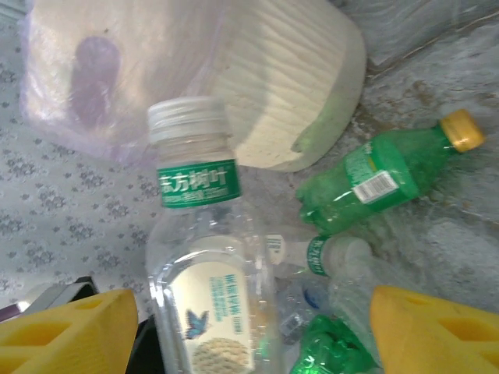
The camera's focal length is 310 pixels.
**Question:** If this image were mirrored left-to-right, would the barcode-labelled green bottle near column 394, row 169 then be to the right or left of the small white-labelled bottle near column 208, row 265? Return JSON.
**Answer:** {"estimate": "left"}

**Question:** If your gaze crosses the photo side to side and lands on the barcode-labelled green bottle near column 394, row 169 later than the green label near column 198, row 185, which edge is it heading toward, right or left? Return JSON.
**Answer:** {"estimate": "right"}

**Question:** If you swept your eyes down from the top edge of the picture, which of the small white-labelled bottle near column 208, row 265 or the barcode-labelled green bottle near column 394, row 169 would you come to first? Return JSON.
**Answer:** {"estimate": "the barcode-labelled green bottle"}

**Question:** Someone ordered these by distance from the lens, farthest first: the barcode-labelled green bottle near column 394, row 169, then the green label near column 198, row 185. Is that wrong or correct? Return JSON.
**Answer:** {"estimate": "correct"}

